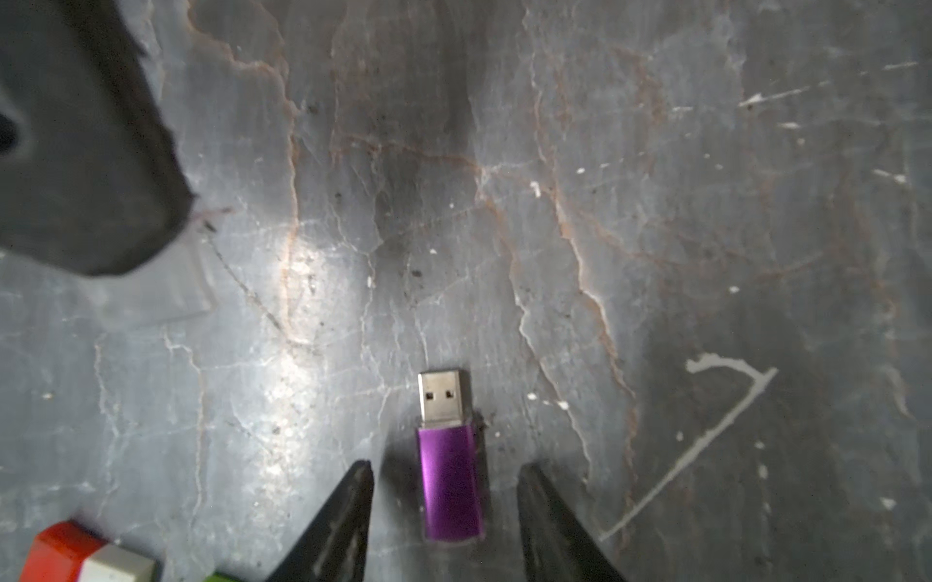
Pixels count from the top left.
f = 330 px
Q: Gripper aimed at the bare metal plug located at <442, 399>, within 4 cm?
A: Yes
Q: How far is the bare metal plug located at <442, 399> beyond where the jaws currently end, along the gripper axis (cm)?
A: 1.1 cm
